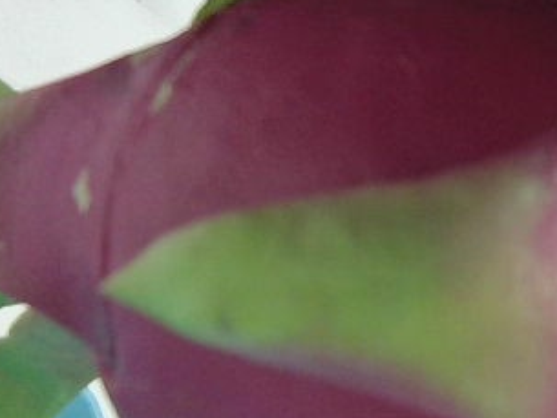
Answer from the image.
Question: What is the direct line distance between the spot at pixel column 439, row 351 and the fruit at column 386, row 283 in centimeters?
Answer: About 0.8 centimeters.

Question: Please determine how far apart the spot at pixel column 329, row 311 and the spot at pixel column 384, row 30 are. Give it in centimeters.
Answer: About 2.8 centimeters.

Question: the fruit at column 386, row 283 further than 5 centimeters from cam
Return a boolean.
Answer: True

Question: If I'm looking through this camera, how far away is the spot at pixel column 384, row 30 in centimeters?
Answer: About 8.3 centimeters.

Question: Please report the distance between the lens and the spot at pixel column 397, row 305. Give it in centimeters.
Answer: About 7.8 centimeters.

Question: From this vantage point, how far off is the spot at pixel column 506, row 258 in centimeters?
Answer: About 7.6 centimeters.

Question: How far off is the spot at pixel column 439, row 351 from whoever took this picture in centimeters?
Answer: About 7.6 centimeters.

Question: How far away from the viewer does the spot at pixel column 399, row 391 sit in centimeters?
Answer: About 7.8 centimeters.

